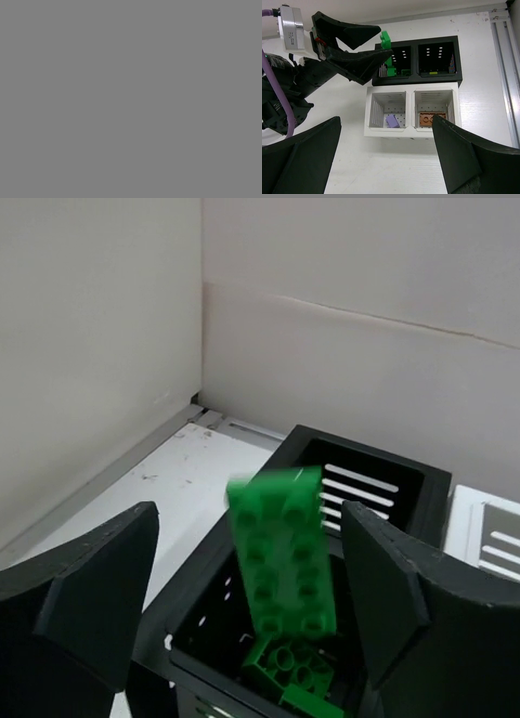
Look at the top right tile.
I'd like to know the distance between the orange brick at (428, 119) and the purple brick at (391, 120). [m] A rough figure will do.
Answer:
0.09 meters
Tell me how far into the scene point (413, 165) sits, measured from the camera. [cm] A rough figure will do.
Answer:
40 centimeters
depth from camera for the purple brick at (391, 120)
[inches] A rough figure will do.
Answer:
15 inches
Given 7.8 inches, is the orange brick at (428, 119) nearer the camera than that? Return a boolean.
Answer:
False
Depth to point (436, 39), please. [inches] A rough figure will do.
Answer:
14 inches
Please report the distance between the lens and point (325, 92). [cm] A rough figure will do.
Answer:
53 centimeters
